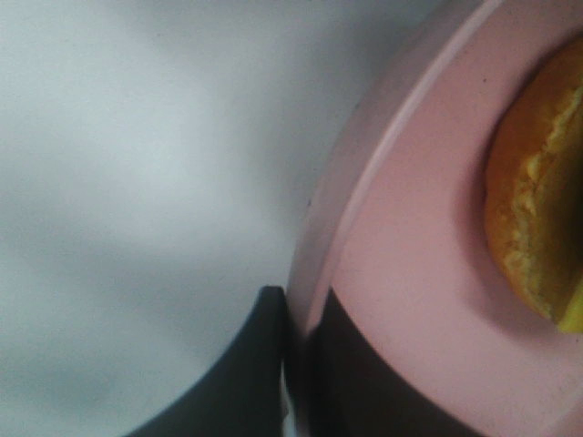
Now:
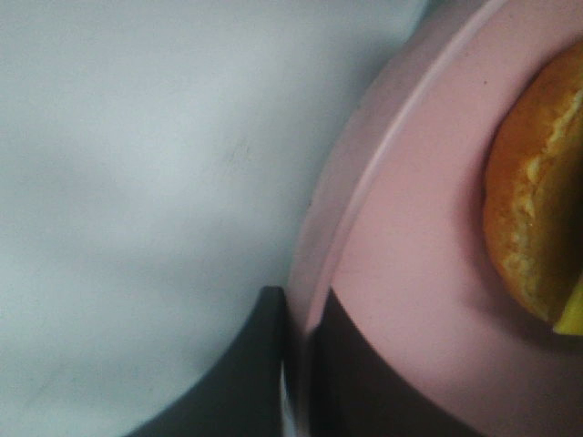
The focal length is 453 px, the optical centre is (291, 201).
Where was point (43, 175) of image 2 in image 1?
[277, 165]
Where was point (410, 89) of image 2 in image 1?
moved
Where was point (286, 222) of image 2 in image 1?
hidden
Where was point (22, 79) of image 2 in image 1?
[284, 92]
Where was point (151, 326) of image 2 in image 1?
hidden
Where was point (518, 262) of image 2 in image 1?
moved
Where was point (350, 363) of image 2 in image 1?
on the gripper
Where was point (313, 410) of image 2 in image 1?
on the gripper
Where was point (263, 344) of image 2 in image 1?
on the gripper
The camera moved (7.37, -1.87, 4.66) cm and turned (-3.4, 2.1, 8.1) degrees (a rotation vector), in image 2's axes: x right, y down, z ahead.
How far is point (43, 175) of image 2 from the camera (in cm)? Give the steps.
In image 1: (277, 165)
Lens distortion: small
Without the rotation = (277, 165) rotated by (3.4, -2.1, -8.1) degrees = (253, 141)
Parallax in x = 253 − 43 = 210 px
Pixels from centre = 253 − 291 = -38 px
Depth = (focal length × move right − pixels from centre × move ahead) / parallax = (453 × 7.37 − (-38) × 4.66) / 210 = (3338.61 − (-177.08)) / 210 = 3515.69 / 210 = 16.7 cm
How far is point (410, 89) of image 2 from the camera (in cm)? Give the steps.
In image 1: it moved, so can't triangulate
Depth ≈ 8.8 cm
